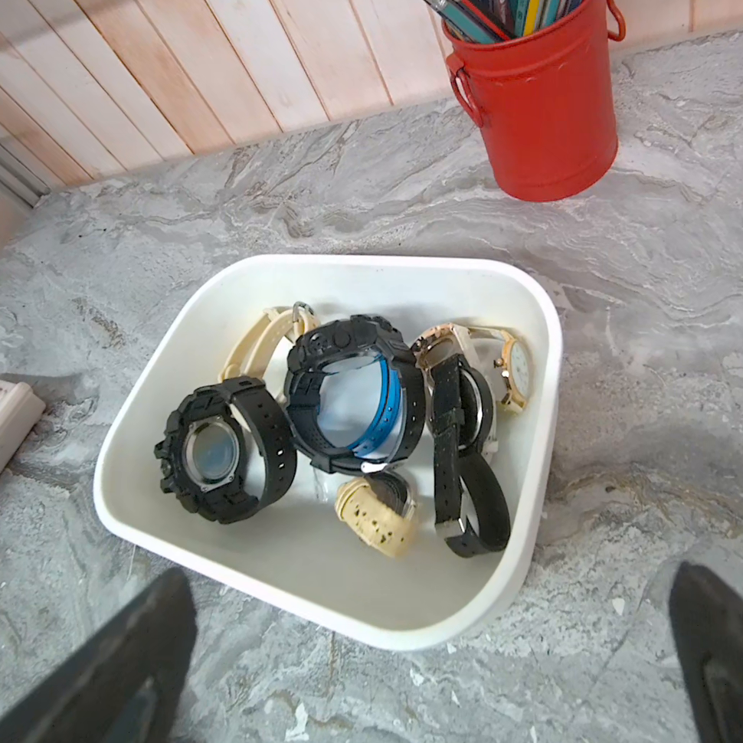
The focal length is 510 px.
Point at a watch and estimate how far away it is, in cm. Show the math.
Location: (205, 443)
Endpoints: (161, 467), (291, 436)
Span in pixels = √((291 − 161)² + (467 − 436)²) = 134 px
Physical span ≈ 7.7 cm
Distance from the camera = focal length × physical span ÷ span in pixels = 510 × 7.7 ÷ 134 = 29.3 cm
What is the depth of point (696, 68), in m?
0.385
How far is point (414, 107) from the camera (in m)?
0.496
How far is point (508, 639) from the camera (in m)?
0.232
